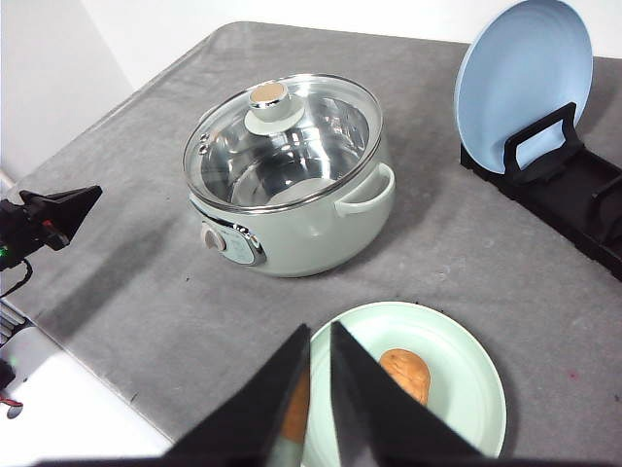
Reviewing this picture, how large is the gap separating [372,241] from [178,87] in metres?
0.615

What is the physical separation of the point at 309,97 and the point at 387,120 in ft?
0.627

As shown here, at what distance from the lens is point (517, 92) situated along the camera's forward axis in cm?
54.5

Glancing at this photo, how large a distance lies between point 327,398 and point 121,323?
29.2 cm

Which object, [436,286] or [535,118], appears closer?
[436,286]

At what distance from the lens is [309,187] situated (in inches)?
23.81

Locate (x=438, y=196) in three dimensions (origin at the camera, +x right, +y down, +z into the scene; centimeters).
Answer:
(15.9, -4.8, 58.6)

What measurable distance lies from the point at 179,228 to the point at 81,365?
22.0cm

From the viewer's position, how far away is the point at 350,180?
1.478 ft

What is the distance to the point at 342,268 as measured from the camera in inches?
21.43

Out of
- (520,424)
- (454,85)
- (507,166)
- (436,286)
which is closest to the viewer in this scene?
(520,424)

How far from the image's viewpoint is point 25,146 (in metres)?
1.397

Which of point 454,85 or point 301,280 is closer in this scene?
point 301,280

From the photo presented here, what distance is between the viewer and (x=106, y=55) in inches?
59.57

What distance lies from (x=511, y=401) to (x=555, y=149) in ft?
1.073

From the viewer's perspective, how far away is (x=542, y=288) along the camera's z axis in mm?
473

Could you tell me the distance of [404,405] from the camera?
8.1cm

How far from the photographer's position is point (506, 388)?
41.7 centimetres

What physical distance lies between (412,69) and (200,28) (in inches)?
26.99

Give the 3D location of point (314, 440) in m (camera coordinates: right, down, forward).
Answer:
(-0.005, 0.195, 0.414)

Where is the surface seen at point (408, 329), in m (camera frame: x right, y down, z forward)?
(0.093, 0.102, 0.462)

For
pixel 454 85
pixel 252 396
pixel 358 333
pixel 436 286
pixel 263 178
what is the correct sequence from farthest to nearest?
pixel 454 85
pixel 263 178
pixel 436 286
pixel 358 333
pixel 252 396

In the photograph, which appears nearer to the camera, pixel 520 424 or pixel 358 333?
pixel 520 424
